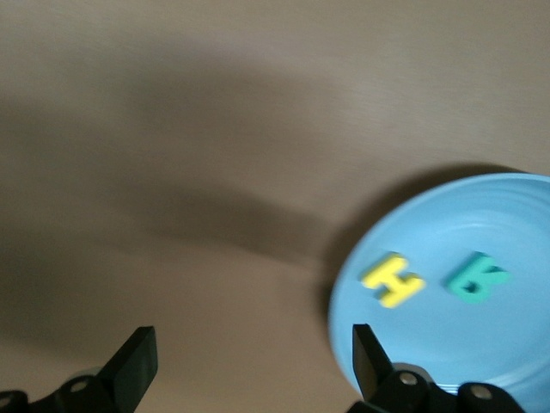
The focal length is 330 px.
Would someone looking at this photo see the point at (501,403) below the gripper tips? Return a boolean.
True
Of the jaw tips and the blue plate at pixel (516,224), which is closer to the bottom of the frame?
The jaw tips
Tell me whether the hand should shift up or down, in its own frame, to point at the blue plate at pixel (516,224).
Up
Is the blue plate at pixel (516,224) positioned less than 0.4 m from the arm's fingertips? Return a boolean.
True
